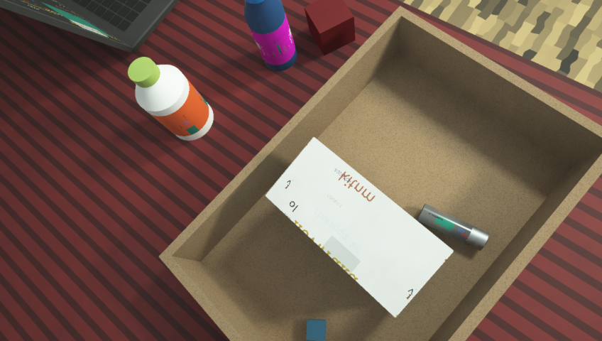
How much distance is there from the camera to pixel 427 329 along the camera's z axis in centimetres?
39.5

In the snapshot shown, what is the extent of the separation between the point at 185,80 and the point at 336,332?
328 millimetres

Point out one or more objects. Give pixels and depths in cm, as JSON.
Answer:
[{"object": "bottle", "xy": [170, 99], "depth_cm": 42.9}, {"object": "battery", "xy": [453, 226], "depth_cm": 40.1}, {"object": "box", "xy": [358, 226], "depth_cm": 33.7}, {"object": "block", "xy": [330, 24], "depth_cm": 47.7}]

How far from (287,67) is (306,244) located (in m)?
0.240

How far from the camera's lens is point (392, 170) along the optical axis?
1.483 ft

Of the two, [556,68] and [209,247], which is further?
[556,68]

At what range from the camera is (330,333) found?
40.9cm

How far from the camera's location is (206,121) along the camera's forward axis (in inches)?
19.79

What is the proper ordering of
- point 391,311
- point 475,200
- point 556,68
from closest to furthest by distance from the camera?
point 391,311
point 475,200
point 556,68

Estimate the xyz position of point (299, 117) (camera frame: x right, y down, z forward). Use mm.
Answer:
(-1, -57, 414)

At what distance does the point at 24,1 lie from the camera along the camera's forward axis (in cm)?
45.8

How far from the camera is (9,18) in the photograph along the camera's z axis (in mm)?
647

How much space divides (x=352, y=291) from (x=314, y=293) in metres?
0.041

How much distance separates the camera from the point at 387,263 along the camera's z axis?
32.5 cm

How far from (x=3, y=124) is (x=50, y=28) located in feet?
0.565

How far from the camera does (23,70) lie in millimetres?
605

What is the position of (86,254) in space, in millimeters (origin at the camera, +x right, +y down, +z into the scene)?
(-274, 107, 489)
